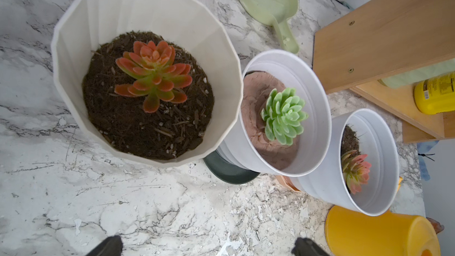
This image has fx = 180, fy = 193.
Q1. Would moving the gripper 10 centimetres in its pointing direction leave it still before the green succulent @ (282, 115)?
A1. yep

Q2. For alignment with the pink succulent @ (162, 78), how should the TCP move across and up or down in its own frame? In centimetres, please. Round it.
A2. To line the gripper up with the pink succulent @ (162, 78) in its own frame, it should move 4 centimetres to the left and 6 centimetres up.

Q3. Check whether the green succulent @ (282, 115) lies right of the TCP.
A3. yep

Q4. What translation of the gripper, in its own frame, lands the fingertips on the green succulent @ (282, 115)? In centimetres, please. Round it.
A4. The fingertips will meet the green succulent @ (282, 115) after a gripper-frame move of 8 centimetres to the right, 2 centimetres up and 13 centimetres forward.

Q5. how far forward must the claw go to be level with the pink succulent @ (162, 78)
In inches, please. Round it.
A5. 4 inches more.

